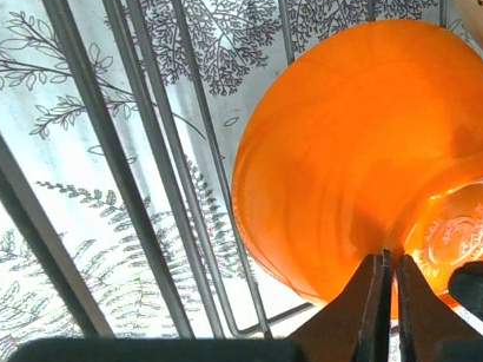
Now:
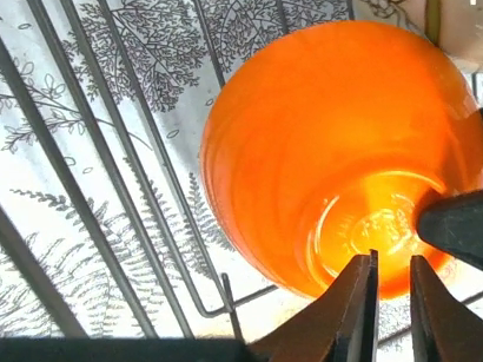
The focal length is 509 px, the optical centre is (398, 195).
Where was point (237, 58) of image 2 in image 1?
[313, 36]
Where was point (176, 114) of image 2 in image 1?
[237, 99]
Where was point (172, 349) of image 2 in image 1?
on the gripper
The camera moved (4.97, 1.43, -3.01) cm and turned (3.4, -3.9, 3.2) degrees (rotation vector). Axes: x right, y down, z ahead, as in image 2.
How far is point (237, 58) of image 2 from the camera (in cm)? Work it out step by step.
Same point in image 1: (313, 36)
Lens distortion: small
Without the rotation = (313, 36) rotated by (-3.4, 3.9, -3.2) degrees = (342, 74)
Disparity in x = 342 - 237 = 105 px
Pixels from centre = 342 - 398 = -56 px
Depth = (focal length * move right - pixels from centre * move ahead) / disparity = (509 * 4.97 - (-56) * (-3.01)) / 105 = (2529.73 - 168.56) / 105 = 2361.17 / 105 = 22.5 cm
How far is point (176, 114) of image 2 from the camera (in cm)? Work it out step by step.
Same point in image 1: (237, 99)
Lens distortion: small
Without the rotation = (237, 99) rotated by (-3.4, 3.9, -3.2) degrees = (271, 139)
Disparity in x = 271 - 176 = 95 px
Pixels from centre = 271 - 398 = -127 px
Depth = (focal length * move right - pixels from centre * move ahead) / disparity = (509 * 4.97 - (-127) * (-3.01)) / 95 = (2529.73 - 382.27) / 95 = 2147.46 / 95 = 22.6 cm
